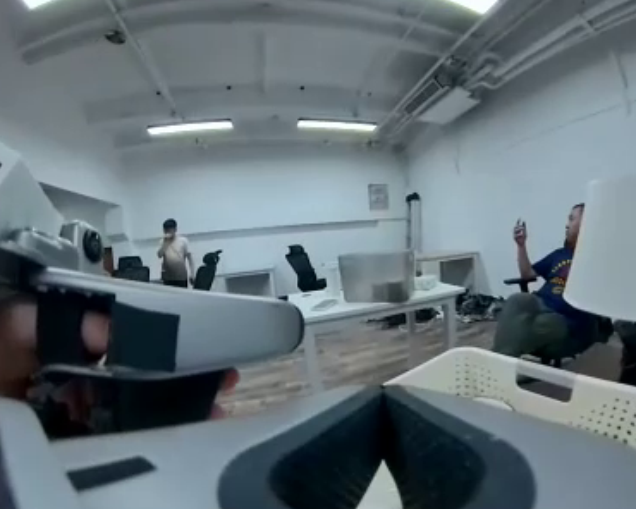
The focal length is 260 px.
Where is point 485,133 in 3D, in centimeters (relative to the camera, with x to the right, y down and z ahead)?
(222.7, -172.8, 286.8)

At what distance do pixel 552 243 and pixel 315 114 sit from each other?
3991 millimetres

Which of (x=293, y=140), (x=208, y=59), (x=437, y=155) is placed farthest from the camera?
(x=293, y=140)

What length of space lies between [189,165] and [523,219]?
5.444 metres

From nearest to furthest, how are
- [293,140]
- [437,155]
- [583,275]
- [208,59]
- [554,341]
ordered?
[583,275] < [554,341] < [208,59] < [437,155] < [293,140]

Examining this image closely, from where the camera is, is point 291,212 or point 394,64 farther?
point 291,212

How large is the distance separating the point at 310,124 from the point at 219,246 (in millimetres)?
2664

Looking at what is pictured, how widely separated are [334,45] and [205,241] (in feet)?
12.308

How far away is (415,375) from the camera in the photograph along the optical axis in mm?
272

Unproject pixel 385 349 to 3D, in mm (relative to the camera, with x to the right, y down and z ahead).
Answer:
(614, 911, 2292)

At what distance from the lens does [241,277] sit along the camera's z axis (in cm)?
484.5

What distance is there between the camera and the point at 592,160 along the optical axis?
1463 mm

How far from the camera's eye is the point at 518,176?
240.9cm

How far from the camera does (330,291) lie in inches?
56.91

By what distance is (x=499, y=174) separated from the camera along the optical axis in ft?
8.917

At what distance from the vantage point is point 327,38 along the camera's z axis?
8.451 ft

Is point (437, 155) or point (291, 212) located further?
point (291, 212)

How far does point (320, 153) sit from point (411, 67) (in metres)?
2.437

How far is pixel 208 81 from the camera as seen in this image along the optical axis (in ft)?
10.671

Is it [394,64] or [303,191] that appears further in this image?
[303,191]

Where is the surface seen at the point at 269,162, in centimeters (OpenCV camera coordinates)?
(-97.1, -173.3, 488.6)

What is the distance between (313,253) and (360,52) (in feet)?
11.314

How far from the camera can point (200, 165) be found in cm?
470.6
